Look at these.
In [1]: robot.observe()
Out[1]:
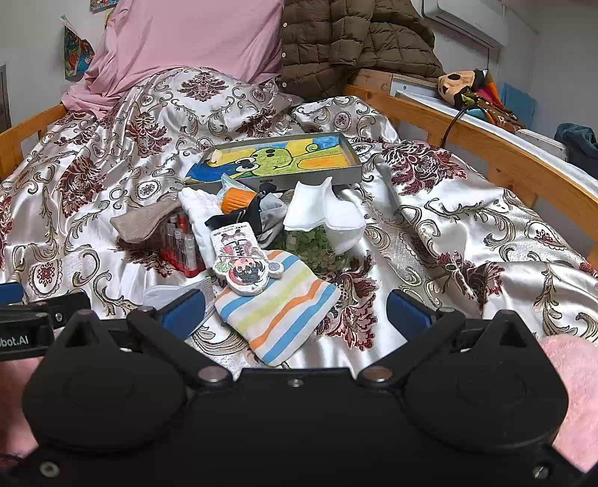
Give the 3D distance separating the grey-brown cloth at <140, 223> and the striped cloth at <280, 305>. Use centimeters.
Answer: About 22.2 cm.
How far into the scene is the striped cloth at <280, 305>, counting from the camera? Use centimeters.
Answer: About 30.2 cm.
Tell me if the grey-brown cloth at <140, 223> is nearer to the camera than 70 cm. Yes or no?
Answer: Yes.
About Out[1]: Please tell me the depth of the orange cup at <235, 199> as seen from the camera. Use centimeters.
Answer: About 38.0 cm.
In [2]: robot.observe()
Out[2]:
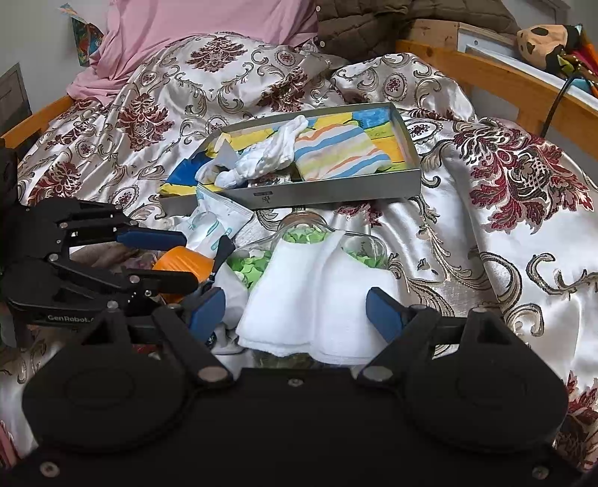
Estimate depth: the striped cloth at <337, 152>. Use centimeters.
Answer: About 32.0 cm.
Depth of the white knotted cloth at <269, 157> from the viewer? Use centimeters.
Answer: About 30.3 cm.
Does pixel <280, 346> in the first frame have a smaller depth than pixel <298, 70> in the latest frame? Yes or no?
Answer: Yes.
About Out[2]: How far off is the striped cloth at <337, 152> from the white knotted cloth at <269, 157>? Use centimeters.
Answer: About 8.1 cm.
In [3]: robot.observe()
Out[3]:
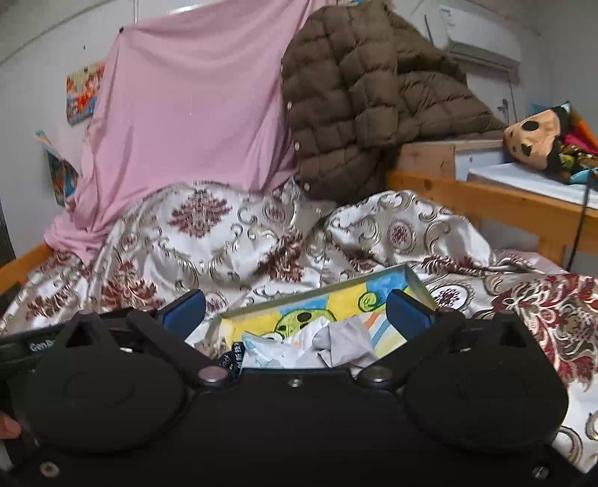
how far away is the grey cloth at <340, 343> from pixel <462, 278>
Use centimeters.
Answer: About 22.6 cm.
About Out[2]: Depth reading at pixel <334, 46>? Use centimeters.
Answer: About 68.6 cm.
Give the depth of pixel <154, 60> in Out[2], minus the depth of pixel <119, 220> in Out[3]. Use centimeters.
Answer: -11.6 cm.
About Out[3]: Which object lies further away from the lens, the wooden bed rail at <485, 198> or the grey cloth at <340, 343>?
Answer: The wooden bed rail.
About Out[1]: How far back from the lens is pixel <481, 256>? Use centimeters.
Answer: About 38.3 cm.
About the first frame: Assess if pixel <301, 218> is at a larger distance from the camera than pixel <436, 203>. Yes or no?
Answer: No.
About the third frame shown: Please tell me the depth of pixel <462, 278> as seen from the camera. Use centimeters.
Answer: About 36.0 cm.
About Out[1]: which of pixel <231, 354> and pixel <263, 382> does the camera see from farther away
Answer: Pixel <231, 354>.
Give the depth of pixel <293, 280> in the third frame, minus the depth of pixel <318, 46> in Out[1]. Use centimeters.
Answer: -33.9 cm.
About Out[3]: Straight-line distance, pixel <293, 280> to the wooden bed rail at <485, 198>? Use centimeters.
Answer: About 43.1 cm.
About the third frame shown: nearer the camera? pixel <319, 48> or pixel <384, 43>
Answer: Pixel <384, 43>.
